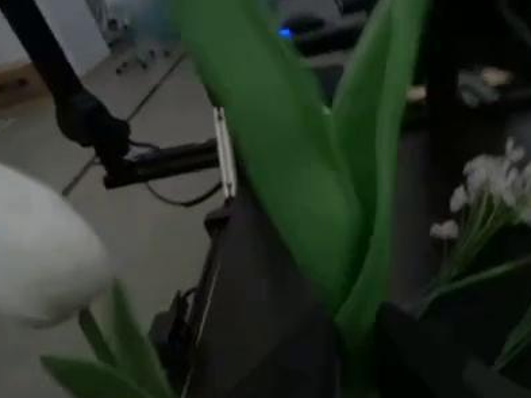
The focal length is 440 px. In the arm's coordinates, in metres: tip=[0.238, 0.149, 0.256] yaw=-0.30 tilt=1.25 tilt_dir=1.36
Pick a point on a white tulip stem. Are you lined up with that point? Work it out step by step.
White tulip stem: pixel (343, 201)
Spot straight below the gripper: (356, 317)
Gap right in the picture: about 0.004 m
Gap up in the picture: about 0.016 m
Picture right, in the arm's axes = (cos(yaw), sin(yaw)) = (cos(-0.30), sin(-0.30)) = (0.955, -0.296)
Picture up, in the arm's axes = (-sin(yaw), cos(yaw)) = (0.296, 0.955)
Move = gap right * picture right + gap up * picture up = 0.004 * (0.955, -0.296) + 0.016 * (0.296, 0.955) = (0.009, 0.014) m
New position = tip + move = (0.238, 0.149) + (0.009, 0.014) = (0.247, 0.163) m
Distance to move = sqrt(0.009^2 + 0.014^2) = 0.017 m
Lined up (within 0.02 m)? 0.017 < 0.02, so yes
